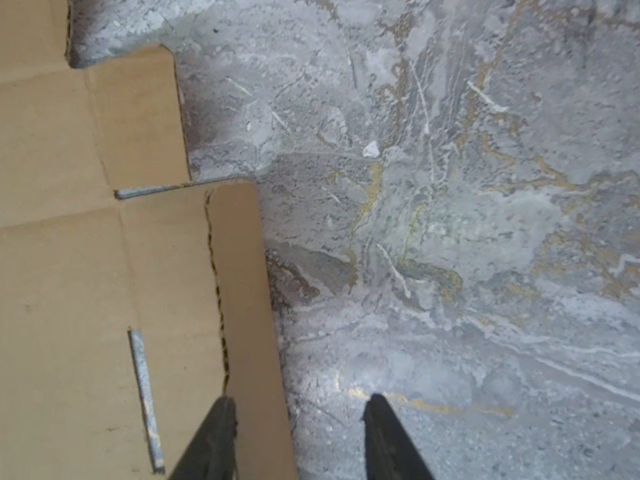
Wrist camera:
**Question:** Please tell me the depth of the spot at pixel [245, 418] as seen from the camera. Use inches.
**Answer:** That's 5.0 inches.

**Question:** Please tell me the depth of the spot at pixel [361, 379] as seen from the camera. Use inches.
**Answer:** That's 6.3 inches.

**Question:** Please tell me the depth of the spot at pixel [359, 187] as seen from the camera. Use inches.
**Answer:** That's 5.8 inches.

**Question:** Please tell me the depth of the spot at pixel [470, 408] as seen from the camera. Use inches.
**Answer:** That's 6.3 inches.

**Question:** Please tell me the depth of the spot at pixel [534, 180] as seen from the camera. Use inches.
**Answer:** That's 5.7 inches.

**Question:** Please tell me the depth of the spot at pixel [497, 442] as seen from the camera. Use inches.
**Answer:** That's 6.4 inches.

